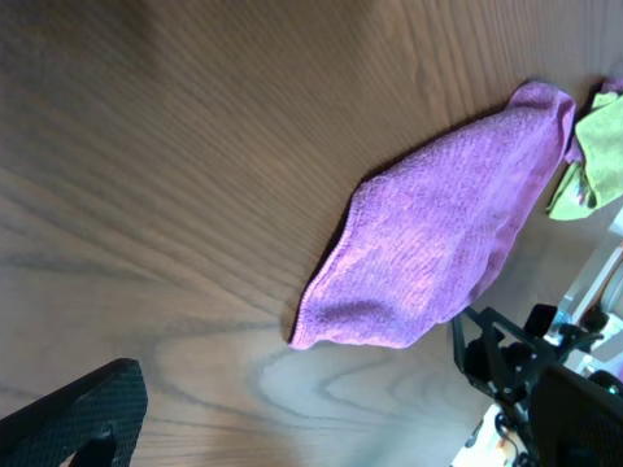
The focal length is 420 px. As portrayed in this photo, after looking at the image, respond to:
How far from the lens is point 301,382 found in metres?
0.354

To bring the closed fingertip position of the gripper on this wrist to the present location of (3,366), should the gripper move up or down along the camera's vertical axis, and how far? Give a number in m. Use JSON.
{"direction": "down", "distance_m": 0.023}

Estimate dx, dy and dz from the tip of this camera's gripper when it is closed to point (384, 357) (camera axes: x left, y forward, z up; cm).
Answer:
(-7.3, 34.4, -9.6)

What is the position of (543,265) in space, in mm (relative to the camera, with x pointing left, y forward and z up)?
(-385, 679, -53)

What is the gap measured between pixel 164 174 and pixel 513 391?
0.378 meters

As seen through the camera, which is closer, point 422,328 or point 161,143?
point 161,143

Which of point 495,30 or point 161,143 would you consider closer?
point 161,143

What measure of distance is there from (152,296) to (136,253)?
2.8 centimetres

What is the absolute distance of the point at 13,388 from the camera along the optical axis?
0.636 ft

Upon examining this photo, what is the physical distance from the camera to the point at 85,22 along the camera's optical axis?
5.87 inches

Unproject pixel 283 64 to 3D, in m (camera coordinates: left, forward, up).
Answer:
(0.013, 0.205, 0.082)

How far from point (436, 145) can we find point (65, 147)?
236mm

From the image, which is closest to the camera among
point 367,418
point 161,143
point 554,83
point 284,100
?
point 161,143

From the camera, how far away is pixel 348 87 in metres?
0.239

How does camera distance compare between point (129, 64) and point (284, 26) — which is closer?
point (129, 64)

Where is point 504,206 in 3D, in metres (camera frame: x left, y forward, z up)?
(-0.197, 0.420, 0.027)

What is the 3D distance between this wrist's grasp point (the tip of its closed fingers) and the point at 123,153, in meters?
0.134

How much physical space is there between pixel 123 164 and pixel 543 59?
1.204 ft

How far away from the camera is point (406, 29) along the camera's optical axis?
247mm

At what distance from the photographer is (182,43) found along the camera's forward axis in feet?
0.565

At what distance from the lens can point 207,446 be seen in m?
0.308

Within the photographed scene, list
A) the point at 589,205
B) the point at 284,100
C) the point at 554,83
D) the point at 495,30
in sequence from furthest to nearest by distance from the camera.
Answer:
the point at 589,205 > the point at 554,83 > the point at 495,30 > the point at 284,100

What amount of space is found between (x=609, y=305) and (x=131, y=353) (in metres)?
1.411

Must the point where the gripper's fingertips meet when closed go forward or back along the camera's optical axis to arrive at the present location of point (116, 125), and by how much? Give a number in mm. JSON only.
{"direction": "forward", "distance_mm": 75}

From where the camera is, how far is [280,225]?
254mm

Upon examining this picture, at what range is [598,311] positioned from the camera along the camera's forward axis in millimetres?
1236

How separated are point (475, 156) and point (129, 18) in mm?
260
